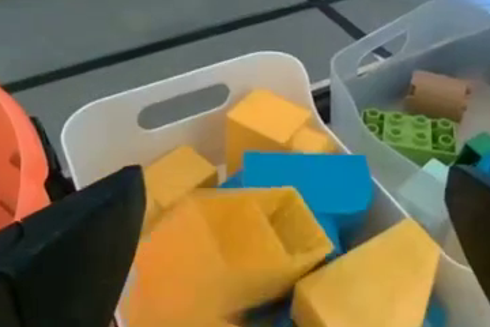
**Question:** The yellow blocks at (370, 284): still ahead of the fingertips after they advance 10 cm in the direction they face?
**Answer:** no

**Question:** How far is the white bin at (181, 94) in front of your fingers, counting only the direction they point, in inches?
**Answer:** about 5.5 in

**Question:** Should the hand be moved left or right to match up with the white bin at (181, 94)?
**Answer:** left

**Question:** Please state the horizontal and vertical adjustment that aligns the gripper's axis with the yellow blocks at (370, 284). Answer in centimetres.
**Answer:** right: 3.3 cm and down: 7.1 cm

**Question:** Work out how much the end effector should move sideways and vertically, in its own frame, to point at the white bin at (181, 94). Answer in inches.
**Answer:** left: 2.2 in and down: 0.8 in

